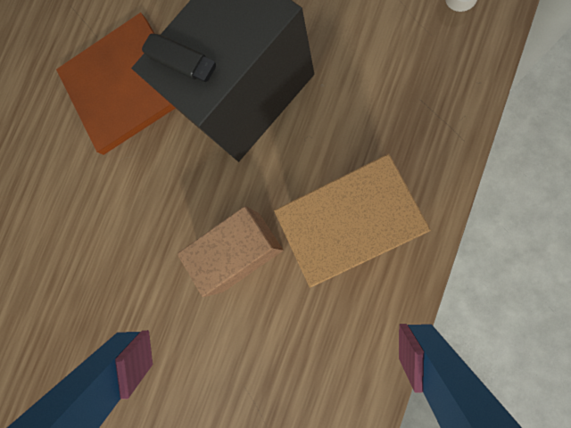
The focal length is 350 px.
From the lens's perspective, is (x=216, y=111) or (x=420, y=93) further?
(x=420, y=93)

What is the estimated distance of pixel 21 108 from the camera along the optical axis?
0.359m

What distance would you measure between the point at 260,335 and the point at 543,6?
48.7 centimetres

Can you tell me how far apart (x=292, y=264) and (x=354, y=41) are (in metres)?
0.201

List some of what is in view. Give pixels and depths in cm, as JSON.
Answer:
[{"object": "tile", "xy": [113, 86], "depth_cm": 33.3}, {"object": "box", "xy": [351, 220], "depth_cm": 19.6}]

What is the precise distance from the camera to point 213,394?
28.6cm

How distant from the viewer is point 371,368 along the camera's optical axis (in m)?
0.267

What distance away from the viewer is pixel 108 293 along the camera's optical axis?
315mm

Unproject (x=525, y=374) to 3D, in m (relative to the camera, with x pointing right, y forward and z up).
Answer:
(0.703, 1.001, -0.471)

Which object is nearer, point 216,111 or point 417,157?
point 216,111

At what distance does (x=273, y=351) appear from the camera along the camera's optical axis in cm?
28.2

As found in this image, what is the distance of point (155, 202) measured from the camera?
31.9 cm

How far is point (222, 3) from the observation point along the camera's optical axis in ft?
0.778

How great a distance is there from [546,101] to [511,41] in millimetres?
1061

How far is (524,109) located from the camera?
1102 mm

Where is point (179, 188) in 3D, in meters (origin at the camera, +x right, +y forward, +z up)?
(-0.094, 0.317, 0.023)

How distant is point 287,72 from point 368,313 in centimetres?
19.7
